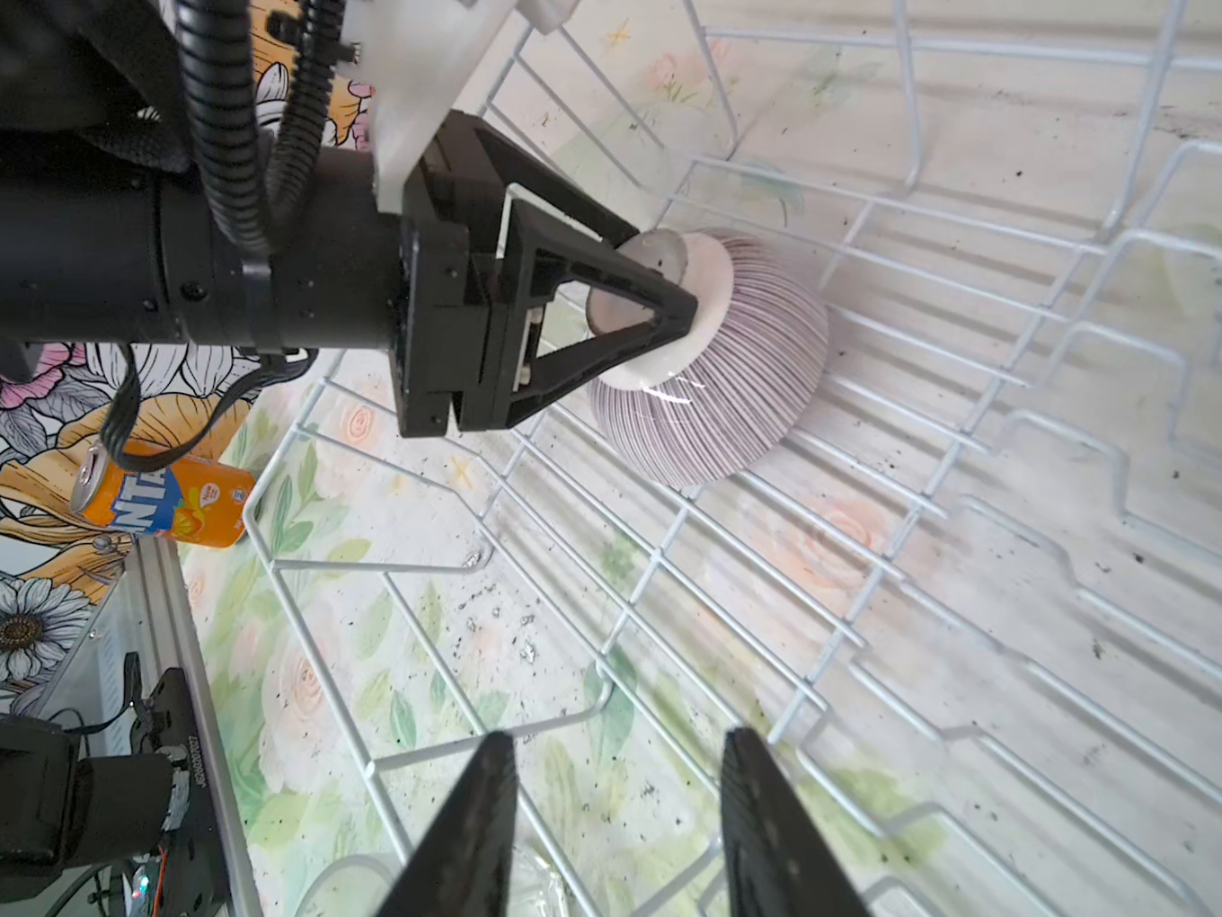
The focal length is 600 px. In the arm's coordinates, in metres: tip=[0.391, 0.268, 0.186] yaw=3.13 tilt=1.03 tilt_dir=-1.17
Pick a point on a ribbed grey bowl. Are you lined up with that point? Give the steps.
Ribbed grey bowl: pixel (690, 428)
Going straight down, the gripper lands at: (868, 735)
Gap right in the picture ≈ -0.035 m
Gap up in the picture ≈ 0.102 m
Picture right, in the arm's axes = (cos(yaw), sin(yaw)) = (cos(3.13), sin(3.13)) = (-1.000, 0.012)
Picture up, in the arm's axes = (-sin(yaw), cos(yaw)) = (-0.012, -1.000)
Move = gap right * picture right + gap up * picture up = -0.035 * (-1.000, 0.012) + 0.102 * (-0.012, -1.000) = (0.034, -0.102) m
Target = tip + move = (0.391, 0.268) + (0.034, -0.102) = (0.425, 0.166) m
Length of the move = sqrt(0.034^2 + (-0.102)^2) = 0.108 m
Lined up (within 0.02 m)? 0.108 >= 0.02, so no
